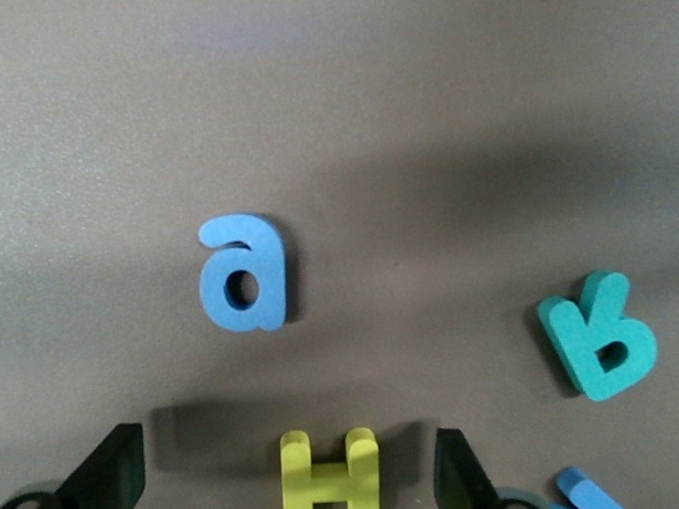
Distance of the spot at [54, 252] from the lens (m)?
0.138 metres.
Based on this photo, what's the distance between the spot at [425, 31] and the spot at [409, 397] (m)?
0.106 metres.
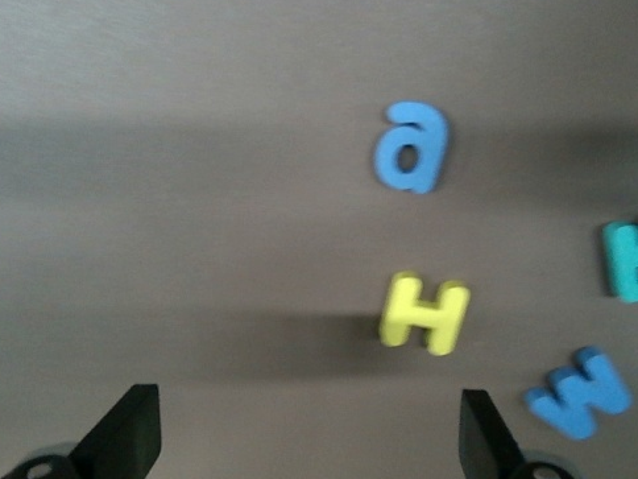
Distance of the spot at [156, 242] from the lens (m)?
0.213 metres.
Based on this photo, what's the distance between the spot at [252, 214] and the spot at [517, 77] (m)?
0.115 metres.
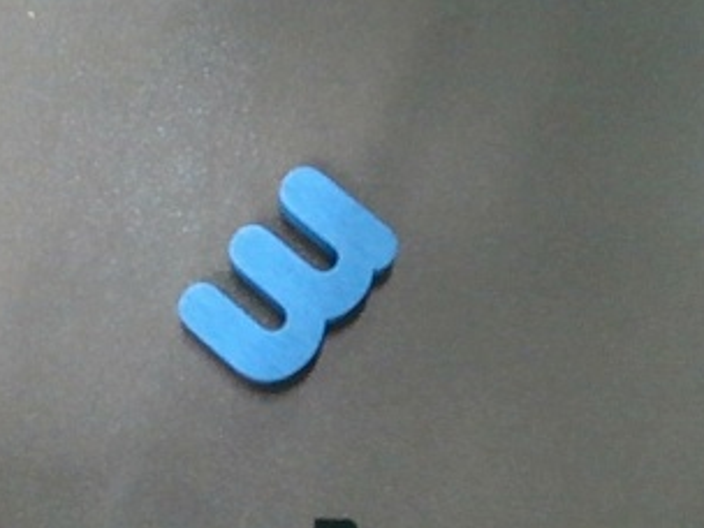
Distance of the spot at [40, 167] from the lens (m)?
0.161 metres.
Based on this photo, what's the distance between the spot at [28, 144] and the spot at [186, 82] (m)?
0.032 metres.
